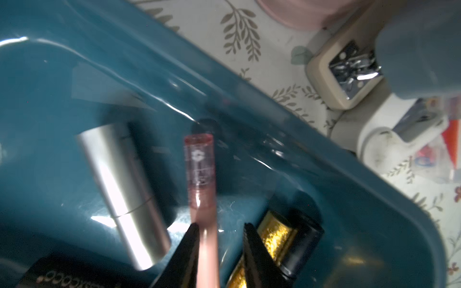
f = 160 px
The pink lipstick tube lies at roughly 9 cm from the camera.
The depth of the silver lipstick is 8 cm.
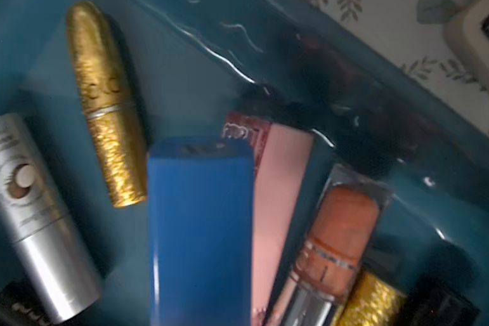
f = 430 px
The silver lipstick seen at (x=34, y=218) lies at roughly 16 cm from the camera.
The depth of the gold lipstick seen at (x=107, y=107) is 16 cm.
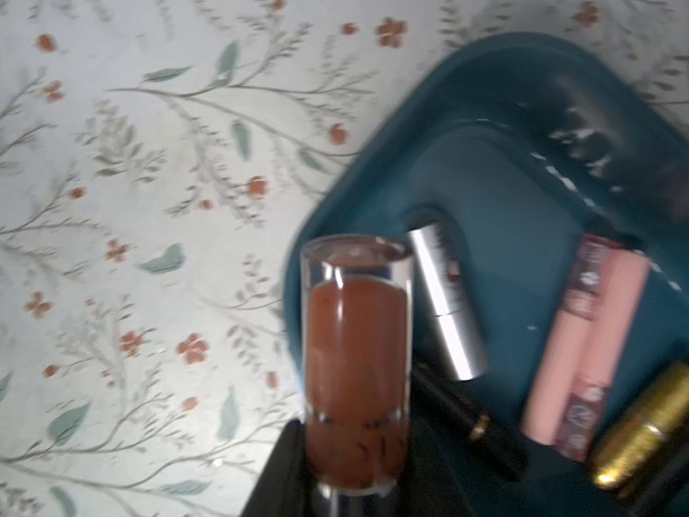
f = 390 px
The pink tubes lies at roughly 20 cm from the camera.
